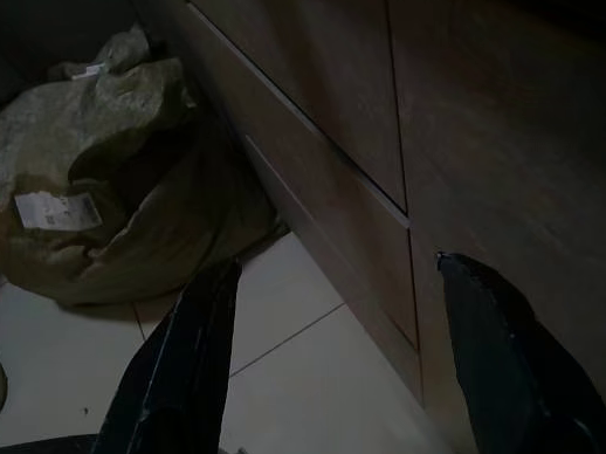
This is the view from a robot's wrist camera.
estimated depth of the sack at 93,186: 756 mm
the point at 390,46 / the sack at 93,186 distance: 664 mm
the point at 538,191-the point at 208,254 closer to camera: the point at 538,191
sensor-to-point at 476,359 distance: 93 mm
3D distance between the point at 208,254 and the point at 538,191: 848 mm
